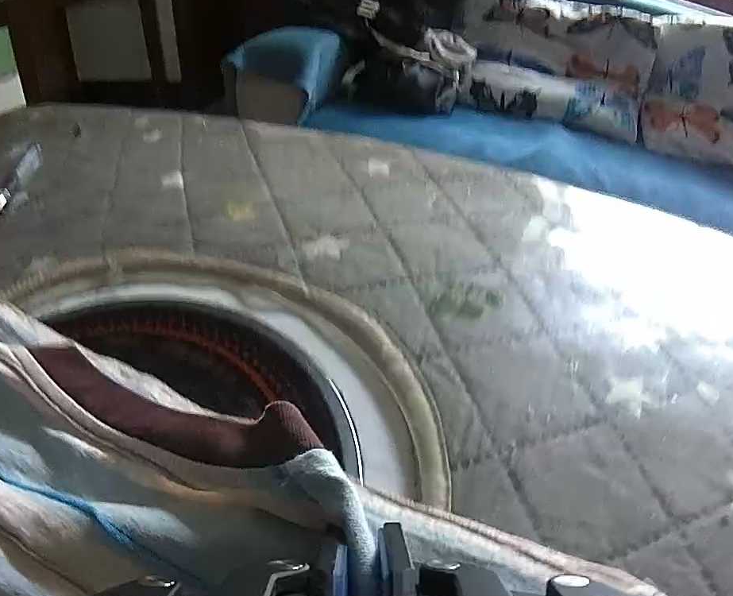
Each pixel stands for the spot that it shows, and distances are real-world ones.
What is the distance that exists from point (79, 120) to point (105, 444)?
51.5 cm

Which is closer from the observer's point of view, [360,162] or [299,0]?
[360,162]

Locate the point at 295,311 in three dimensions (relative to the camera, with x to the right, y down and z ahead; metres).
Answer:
(-0.034, 0.006, 0.286)

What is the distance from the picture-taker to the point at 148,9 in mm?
2340

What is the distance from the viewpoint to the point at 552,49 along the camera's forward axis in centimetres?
149.2

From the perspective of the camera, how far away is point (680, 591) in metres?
0.160

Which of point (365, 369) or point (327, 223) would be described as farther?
point (327, 223)

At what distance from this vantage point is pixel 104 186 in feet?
1.360

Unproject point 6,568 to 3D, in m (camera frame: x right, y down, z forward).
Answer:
(-0.105, 0.074, 0.135)

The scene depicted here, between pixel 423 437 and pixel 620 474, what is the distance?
7.8 centimetres

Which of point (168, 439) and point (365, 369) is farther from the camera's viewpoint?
point (365, 369)

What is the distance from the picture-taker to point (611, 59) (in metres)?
1.432

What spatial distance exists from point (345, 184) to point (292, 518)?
28.6cm

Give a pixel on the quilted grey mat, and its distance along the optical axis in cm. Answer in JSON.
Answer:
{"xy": [599, 353], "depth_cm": 25.7}

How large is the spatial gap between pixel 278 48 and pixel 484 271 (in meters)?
1.207

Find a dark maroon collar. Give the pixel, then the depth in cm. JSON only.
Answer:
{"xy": [182, 436], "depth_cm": 16.1}

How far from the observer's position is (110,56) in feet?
8.492

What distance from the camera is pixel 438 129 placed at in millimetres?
1332

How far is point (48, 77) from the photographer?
2.698m
